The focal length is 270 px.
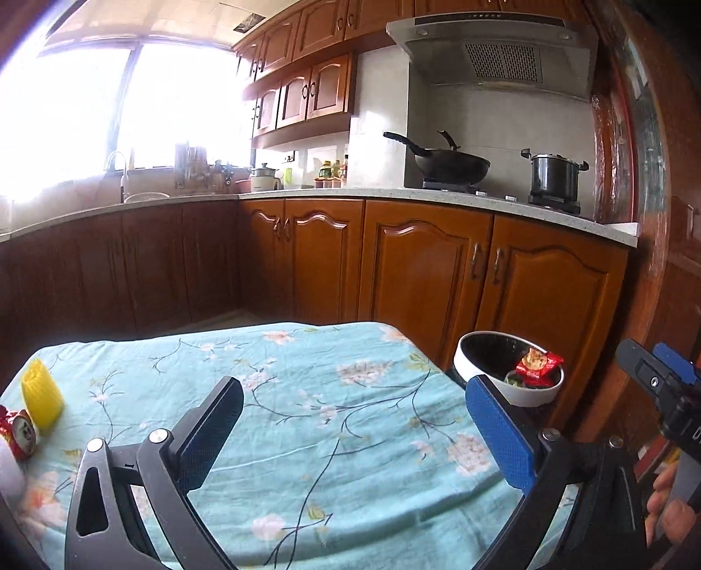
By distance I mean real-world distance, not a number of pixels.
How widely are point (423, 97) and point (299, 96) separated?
0.78m

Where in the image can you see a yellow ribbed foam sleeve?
[42,391]

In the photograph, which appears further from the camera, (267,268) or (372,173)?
(267,268)

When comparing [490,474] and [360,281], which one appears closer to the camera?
[490,474]

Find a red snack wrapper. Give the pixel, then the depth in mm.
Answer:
(537,364), 389 mm

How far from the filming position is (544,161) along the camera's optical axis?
73.5 cm

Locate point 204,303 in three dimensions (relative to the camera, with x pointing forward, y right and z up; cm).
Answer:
(140.9, -86.4, -1.6)

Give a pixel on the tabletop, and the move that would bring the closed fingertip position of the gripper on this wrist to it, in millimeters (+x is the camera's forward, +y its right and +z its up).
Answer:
[306, 394], offset (213, -63, -90)

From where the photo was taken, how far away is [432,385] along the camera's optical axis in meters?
0.37

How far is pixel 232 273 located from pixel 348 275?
83.0 centimetres

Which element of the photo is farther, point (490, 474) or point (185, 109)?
point (185, 109)

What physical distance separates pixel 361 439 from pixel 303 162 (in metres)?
1.96

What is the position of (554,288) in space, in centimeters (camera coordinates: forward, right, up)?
(65.6, 59.7, 3.8)

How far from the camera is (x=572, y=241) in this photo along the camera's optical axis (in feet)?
1.92

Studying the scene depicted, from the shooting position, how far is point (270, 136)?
1.68 meters

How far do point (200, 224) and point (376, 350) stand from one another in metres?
1.29

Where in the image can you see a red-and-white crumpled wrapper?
(19,431)

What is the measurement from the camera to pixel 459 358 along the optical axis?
0.40 m

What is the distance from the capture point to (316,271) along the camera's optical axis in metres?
1.18

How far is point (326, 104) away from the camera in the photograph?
1243 millimetres

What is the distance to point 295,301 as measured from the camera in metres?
1.31
